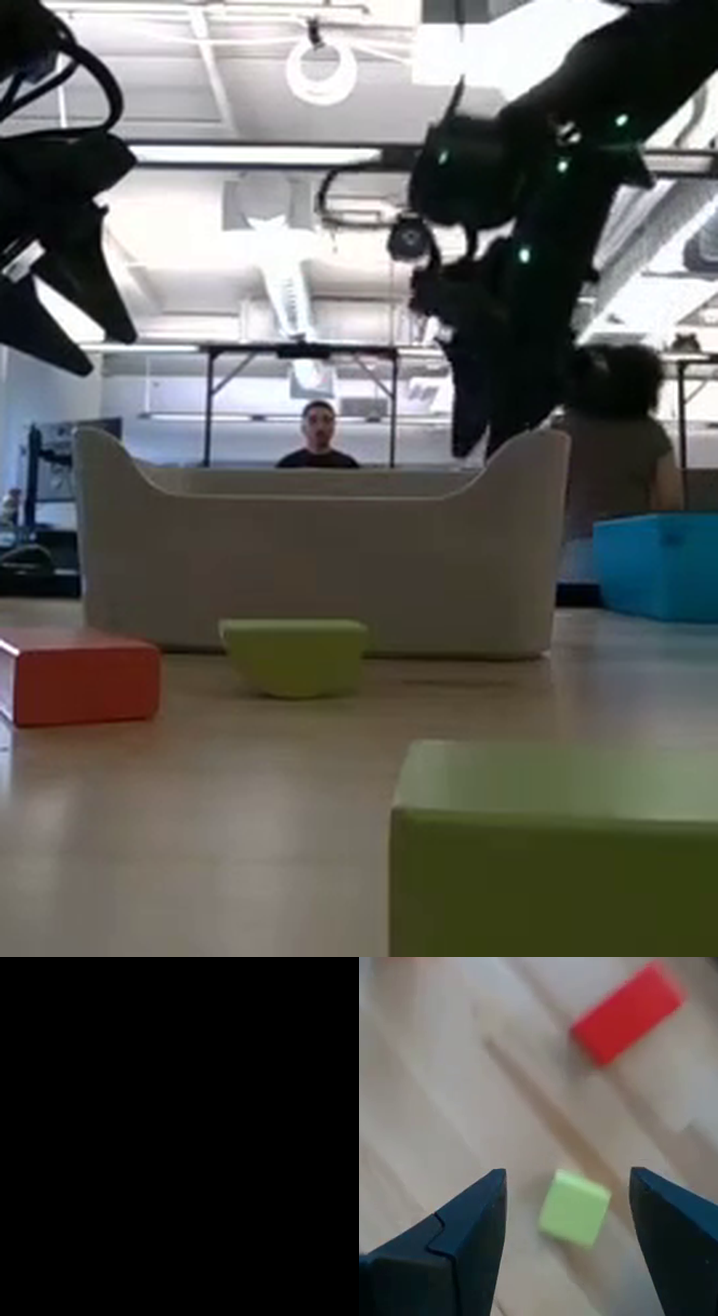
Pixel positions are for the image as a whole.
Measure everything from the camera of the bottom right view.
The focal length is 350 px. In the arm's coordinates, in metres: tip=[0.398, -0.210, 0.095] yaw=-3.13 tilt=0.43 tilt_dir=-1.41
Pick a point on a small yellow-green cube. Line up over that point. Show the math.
Small yellow-green cube: pixel (574, 1207)
Where the gripper would land: (566, 1164)
Gap right in the picture ≈ 0.004 m
Gap up in the picture ≈ -0.021 m
Picture right, in the arm's axes = (cos(yaw), sin(yaw)) = (cos(-3.13), sin(-3.13)) = (-1.000, -0.012)
Picture up, in the arm's axes = (-sin(yaw), cos(yaw)) = (0.012, -1.000)
Move = gap right × picture right + gap up × picture up = 0.004 × (-1.000, -0.012) + (-0.021) × (0.012, -1.000) = (-0.004, 0.021) m
New position = tip + move = (0.398, -0.210) + (-0.004, 0.021) = (0.394, -0.189) m
Distance to move = √((-0.004)² + 0.021²) = 0.021 m
Already lined up (within 0.02 m)? 0.021 ≥ 0.02, so no
